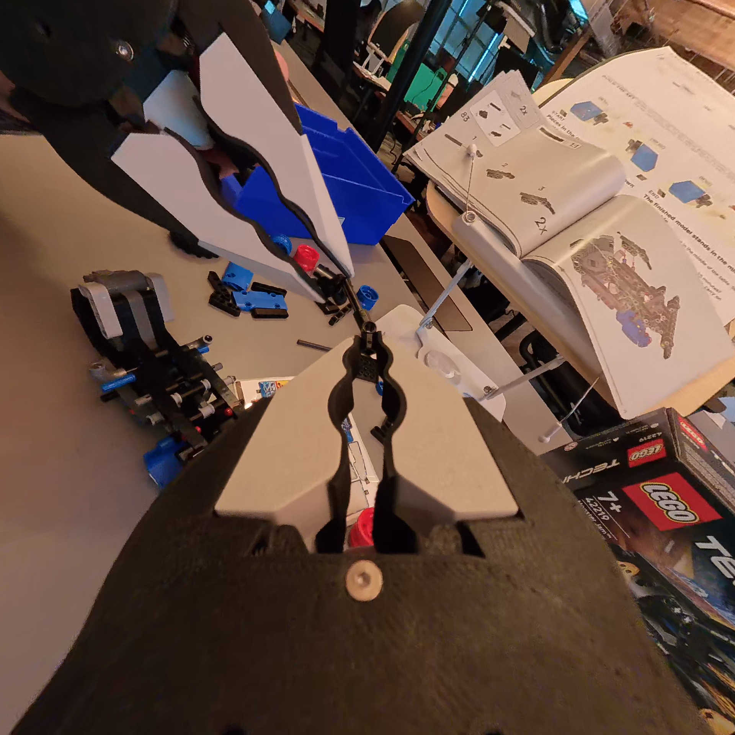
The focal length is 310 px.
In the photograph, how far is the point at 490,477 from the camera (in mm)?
71

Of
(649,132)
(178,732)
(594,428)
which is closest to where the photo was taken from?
(178,732)

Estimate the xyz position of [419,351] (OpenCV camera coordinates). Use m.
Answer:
(0.073, -0.023, 0.432)

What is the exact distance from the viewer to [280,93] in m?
0.125

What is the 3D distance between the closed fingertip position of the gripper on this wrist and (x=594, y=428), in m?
1.351

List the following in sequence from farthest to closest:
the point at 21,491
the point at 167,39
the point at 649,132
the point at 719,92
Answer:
the point at 719,92 > the point at 649,132 > the point at 21,491 > the point at 167,39

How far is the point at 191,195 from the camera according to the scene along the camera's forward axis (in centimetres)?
13.3

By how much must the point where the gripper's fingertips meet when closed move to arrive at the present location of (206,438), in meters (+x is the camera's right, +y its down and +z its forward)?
(-0.108, 0.062, 0.053)

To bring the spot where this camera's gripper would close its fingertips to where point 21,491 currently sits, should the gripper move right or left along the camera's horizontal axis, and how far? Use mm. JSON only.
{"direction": "left", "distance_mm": 190}

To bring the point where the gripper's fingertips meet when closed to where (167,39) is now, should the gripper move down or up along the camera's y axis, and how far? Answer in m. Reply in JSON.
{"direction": "up", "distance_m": 0.106}

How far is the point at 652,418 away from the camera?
21.2cm

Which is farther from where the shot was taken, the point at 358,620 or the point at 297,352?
the point at 297,352

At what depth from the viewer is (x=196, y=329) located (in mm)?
283

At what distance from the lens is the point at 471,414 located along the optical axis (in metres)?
0.088

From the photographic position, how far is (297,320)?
0.358 metres

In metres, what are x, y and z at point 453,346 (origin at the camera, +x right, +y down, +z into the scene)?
(0.138, -0.034, 0.496)

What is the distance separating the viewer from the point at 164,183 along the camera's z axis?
130mm

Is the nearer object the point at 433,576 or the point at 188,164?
the point at 433,576

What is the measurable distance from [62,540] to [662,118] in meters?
0.617

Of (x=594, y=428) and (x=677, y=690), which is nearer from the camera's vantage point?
(x=677, y=690)

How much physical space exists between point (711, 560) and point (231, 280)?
1.372 feet

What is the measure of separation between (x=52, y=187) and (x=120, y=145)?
0.273 metres

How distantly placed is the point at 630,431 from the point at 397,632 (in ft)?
0.818

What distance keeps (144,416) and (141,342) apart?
0.047 meters

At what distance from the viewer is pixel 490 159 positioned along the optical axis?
0.325 meters

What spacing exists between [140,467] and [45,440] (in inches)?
2.08

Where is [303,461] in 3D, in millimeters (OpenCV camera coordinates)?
(-15, 23, 74)
